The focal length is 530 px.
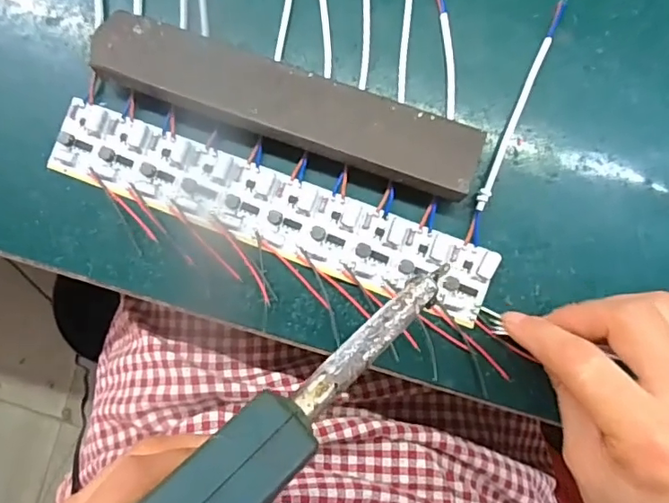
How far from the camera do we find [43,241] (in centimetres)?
28.3

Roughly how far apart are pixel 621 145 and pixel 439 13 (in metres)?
0.12

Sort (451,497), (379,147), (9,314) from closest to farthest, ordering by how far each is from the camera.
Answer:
(379,147) → (451,497) → (9,314)

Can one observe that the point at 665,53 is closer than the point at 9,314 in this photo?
Yes

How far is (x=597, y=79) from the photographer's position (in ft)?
0.93

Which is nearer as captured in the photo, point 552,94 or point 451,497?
point 552,94

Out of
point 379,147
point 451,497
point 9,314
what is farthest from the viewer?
point 9,314

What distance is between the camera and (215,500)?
0.16 meters

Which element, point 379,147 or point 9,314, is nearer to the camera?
point 379,147

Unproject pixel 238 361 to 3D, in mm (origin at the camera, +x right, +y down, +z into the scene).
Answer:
(-63, 72, 349)

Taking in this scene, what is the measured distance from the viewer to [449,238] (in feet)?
0.92

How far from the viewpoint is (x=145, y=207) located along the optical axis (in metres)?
0.28

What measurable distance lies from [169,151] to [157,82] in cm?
3.7

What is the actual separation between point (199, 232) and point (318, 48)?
11.8 centimetres

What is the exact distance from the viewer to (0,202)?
0.28 meters

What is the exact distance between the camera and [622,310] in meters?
0.23

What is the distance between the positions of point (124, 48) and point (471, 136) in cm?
17.9

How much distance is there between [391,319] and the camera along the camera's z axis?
8.40 inches

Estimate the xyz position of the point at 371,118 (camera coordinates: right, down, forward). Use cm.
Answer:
(1.8, -6.6, 26.3)

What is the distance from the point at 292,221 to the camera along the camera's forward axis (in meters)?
0.28

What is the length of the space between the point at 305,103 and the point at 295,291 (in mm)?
96

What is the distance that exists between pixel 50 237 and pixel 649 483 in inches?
11.69

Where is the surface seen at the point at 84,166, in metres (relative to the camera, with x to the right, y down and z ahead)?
(-0.135, -0.046, 0.281)
